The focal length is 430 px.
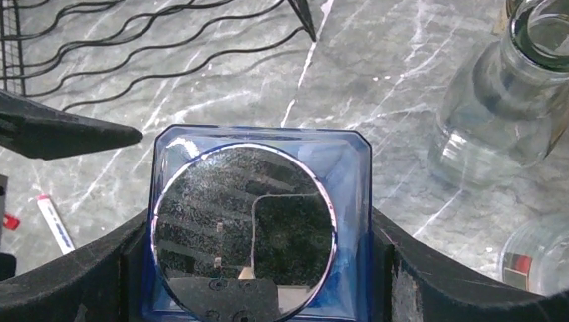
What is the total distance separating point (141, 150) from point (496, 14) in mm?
376

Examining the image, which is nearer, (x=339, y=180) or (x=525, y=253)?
(x=339, y=180)

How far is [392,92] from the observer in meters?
0.402

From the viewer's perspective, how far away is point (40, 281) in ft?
0.265

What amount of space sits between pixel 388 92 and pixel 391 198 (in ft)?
0.325

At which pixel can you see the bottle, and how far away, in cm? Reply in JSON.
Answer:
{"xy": [250, 222], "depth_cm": 10.6}

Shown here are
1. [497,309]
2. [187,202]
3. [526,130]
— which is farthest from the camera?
[526,130]

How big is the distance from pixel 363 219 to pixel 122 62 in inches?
17.62

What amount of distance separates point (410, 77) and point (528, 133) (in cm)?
22.3

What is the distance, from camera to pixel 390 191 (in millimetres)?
389

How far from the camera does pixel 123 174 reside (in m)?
0.471

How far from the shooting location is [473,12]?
39.2cm

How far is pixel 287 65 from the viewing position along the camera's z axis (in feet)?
1.429

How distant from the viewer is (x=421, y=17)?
40.5 centimetres

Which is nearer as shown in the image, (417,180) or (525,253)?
(525,253)

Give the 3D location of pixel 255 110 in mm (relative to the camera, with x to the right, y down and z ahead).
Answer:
(-29, -51, 438)

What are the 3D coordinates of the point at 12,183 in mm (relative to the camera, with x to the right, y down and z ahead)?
(-327, 27, 514)

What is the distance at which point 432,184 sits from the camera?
380 millimetres
